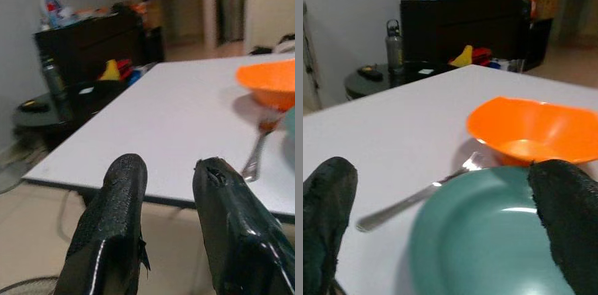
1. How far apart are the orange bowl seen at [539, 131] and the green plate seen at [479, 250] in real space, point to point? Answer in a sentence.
The estimated distance from the green plate seen at [479, 250] to the orange bowl seen at [539, 131] is 0.229 metres.
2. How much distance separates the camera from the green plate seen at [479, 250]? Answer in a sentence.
The distance between the lens and the green plate seen at [479, 250] is 0.248 metres.
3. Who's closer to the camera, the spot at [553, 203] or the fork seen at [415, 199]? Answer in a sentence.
Of the spot at [553, 203] and the fork seen at [415, 199], the lower depth value goes to the spot at [553, 203].
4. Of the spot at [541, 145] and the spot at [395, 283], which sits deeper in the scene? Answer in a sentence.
Measured from the camera, the farther of the spot at [541, 145] and the spot at [395, 283] is the spot at [541, 145].
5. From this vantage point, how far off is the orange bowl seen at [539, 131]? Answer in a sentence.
The camera depth at the orange bowl seen at [539, 131] is 0.416 metres.
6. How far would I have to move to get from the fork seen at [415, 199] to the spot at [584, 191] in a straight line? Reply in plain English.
Straight-line distance, the fork seen at [415, 199] to the spot at [584, 191]: 0.256 metres.
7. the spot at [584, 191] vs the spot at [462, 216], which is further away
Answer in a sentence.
Given the spot at [584, 191] and the spot at [462, 216], the farther one from the lens is the spot at [462, 216].
